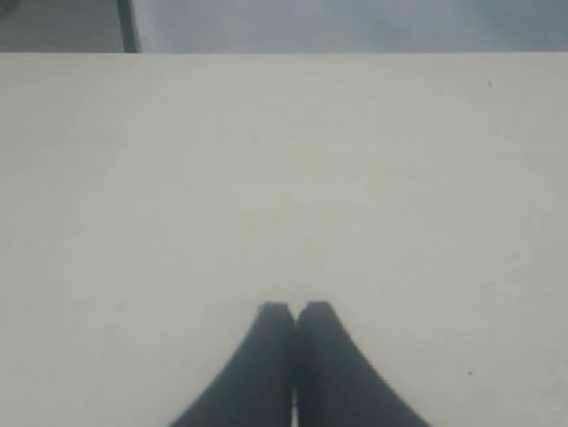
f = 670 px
Query: What's the depth to the spot at pixel (167, 315) in centimetres? Leave out the unit.
Result: 37.5
Query: distance from camera to the spot at pixel (8, 230) in centimetres? Leave out the unit.
Result: 43.8
Query: How far away from the viewer does the spot at pixel (493, 364) sit in centimetres? Leave out the unit.
Result: 34.5
Query: How much distance separates the camera from the spot at pixel (200, 334) in centimetres? Leave out the unit.
Result: 36.3
Query: Camera-to-spot at pixel (482, 218) range in centimetres? Leave out the unit.
Result: 44.4
Query: Give me the range from the camera to the spot at pixel (74, 126). (Unit: centimetres) Leave out the unit.
Result: 54.5
